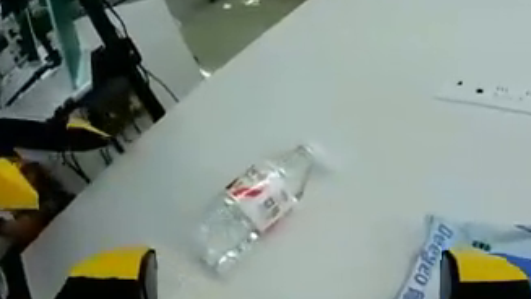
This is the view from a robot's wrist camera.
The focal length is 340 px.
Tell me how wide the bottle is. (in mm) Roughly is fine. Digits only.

61

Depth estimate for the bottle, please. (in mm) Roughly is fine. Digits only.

323

